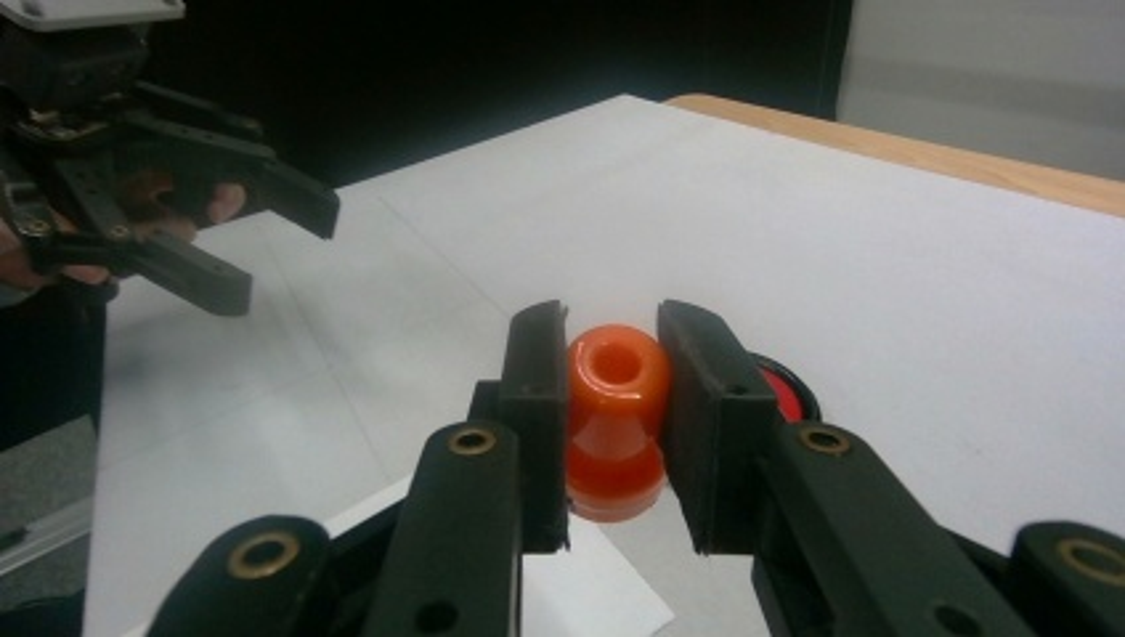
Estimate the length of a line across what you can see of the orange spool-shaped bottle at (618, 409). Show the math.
Actual span ≈ 3.4 cm
Edges: (616, 521), (620, 325)
Span in pixels = √((620 − 616)² + (521 − 325)²) = 196 px
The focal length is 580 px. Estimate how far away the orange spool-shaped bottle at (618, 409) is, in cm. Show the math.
Distance = focal length × actual span ÷ span in pixels = 580 × 3.4 ÷ 196 = 10.1 cm
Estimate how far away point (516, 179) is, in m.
0.465
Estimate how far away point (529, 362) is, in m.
0.083
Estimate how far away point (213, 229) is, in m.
0.453
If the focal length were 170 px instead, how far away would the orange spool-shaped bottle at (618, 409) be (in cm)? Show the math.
Distance = focal length × actual span ÷ span in pixels = 170 × 3.4 ÷ 196 = 2.9 cm
